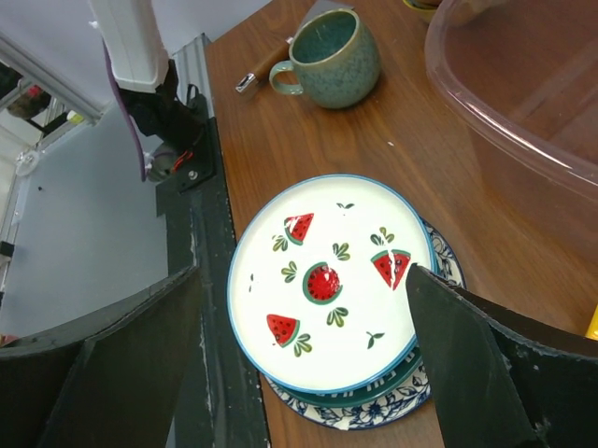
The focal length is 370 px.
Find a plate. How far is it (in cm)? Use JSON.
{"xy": [319, 307], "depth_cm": 34.2}
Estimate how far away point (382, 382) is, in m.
0.296
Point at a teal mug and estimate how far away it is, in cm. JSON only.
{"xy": [333, 41], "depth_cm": 48.0}
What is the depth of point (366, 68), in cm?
43.6
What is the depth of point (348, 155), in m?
0.455
